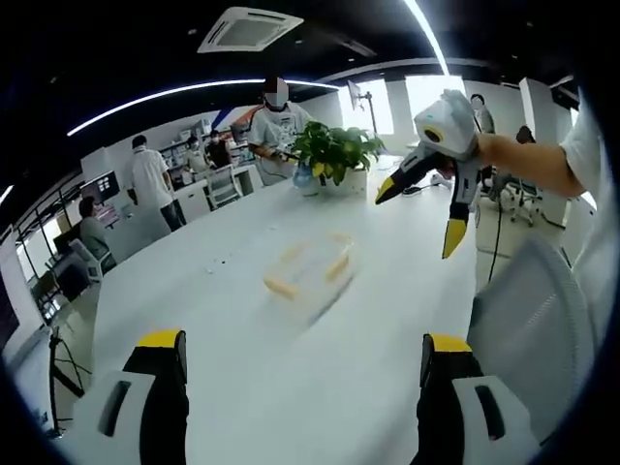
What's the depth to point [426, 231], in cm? 49.7
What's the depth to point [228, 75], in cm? 329.1
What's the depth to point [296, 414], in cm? 18.4
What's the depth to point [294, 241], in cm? 58.3
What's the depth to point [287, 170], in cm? 152.1
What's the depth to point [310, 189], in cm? 93.5
